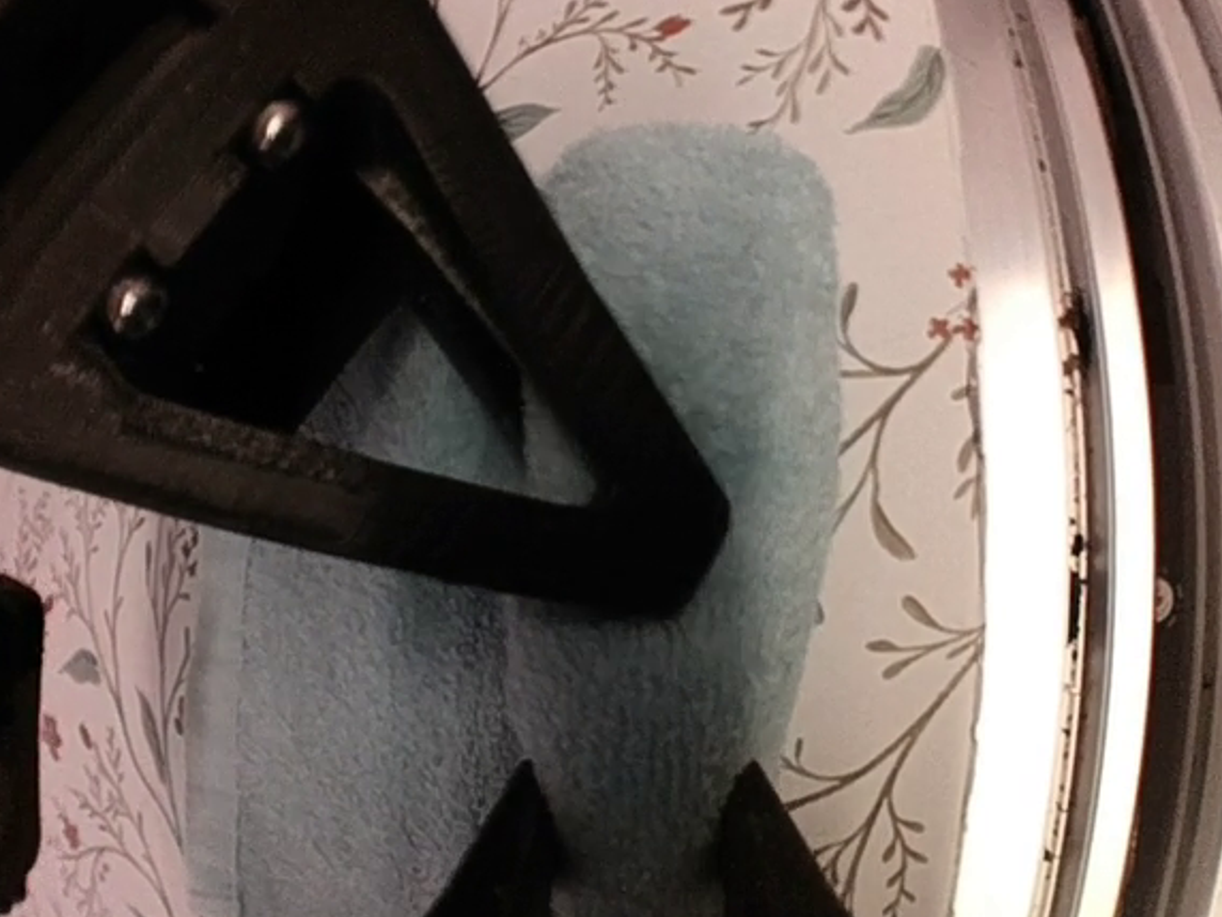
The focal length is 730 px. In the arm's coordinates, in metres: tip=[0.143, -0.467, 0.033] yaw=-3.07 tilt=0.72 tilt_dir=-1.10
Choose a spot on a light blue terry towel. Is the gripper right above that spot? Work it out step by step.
Light blue terry towel: pixel (708, 708)
Spot straight below the gripper: (638, 790)
Offset right in the image ~ 0.012 m
Offset up in the image ~ 0.014 m
Image right, in the arm's axes = (cos(yaw), sin(yaw)) = (cos(-3.07), sin(-3.07)) = (-0.997, -0.072)
Image up, in the arm's axes = (-sin(yaw), cos(yaw)) = (0.072, -0.997)
Move = offset right * image right + offset up * image up = 0.012 * (-0.997, -0.072) + 0.014 * (0.072, -0.997) = (-0.011, -0.015) m
Target = tip + move = (0.143, -0.467) + (-0.011, -0.015) = (0.132, -0.482) m
Length of the move = sqrt((-0.011)**2 + (-0.015)**2) = 0.019 m
Lined up (within 0.02 m)? 0.019 < 0.02, so yes
